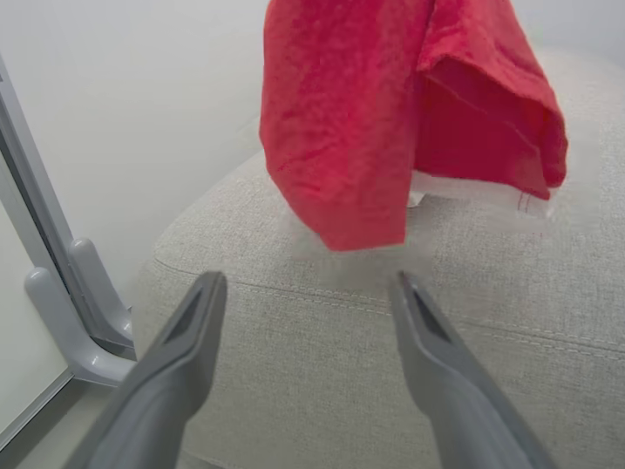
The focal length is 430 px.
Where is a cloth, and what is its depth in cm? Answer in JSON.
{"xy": [407, 90], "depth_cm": 19.4}
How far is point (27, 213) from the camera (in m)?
0.543
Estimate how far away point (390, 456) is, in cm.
31.2
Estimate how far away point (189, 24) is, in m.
0.778
